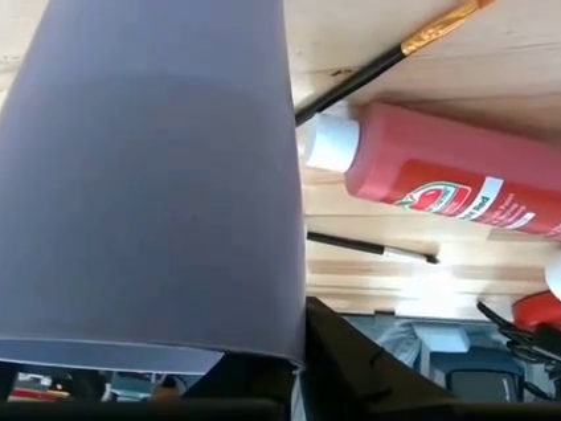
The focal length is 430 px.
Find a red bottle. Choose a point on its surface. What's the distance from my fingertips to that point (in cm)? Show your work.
Where the fingertips would meet: at (295, 314), depth ~ 10.9 cm
Red bottle: at (425, 163), depth ~ 20.7 cm
Ahead = object depth - fingertip depth = 20.7 - 10.9 = 9.8 cm
Right of the fingertips ~ 7.2 cm
Down from the fingertips ~ -5.5 cm
Straight-line distance = sqrt(ahead**2 + right**2 + down**2) = sqrt(9.8**2 + 7.2**2 + (-5.5)**2) = 13.3 cm
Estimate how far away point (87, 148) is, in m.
0.08
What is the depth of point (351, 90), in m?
0.22
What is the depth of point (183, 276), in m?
0.08
